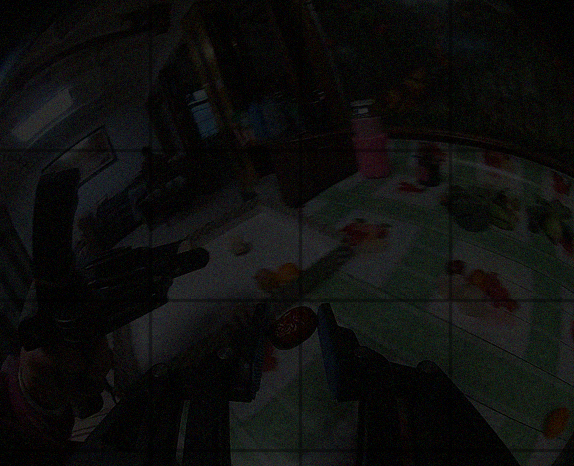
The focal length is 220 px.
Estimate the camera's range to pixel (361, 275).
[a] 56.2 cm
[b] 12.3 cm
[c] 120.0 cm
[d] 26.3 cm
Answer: [d] 26.3 cm
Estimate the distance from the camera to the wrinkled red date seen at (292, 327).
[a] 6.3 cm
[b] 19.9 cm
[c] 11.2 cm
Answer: [c] 11.2 cm
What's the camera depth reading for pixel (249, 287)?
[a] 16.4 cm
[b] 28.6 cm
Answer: [b] 28.6 cm
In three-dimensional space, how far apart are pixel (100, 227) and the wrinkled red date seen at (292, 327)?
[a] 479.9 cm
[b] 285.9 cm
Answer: [a] 479.9 cm
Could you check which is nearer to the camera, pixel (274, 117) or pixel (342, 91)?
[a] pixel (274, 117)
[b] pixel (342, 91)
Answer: [b] pixel (342, 91)
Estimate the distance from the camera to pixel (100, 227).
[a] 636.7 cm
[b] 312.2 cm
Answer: [b] 312.2 cm
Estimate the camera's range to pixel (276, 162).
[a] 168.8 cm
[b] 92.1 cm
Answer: [a] 168.8 cm
